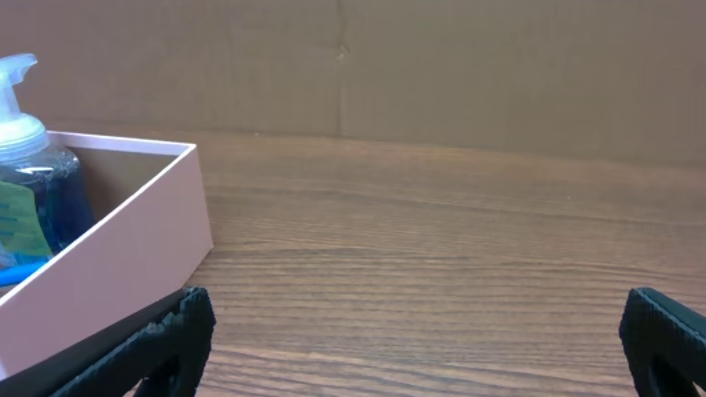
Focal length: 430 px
the white cap ahead of fingertips along the approach axis - 200 millimetres
the bottle ahead of fingertips along the approach axis - 190 millimetres
left or right from the fingertips to the bottle - left
lateral move to align with the white cap - 272 millimetres to the left
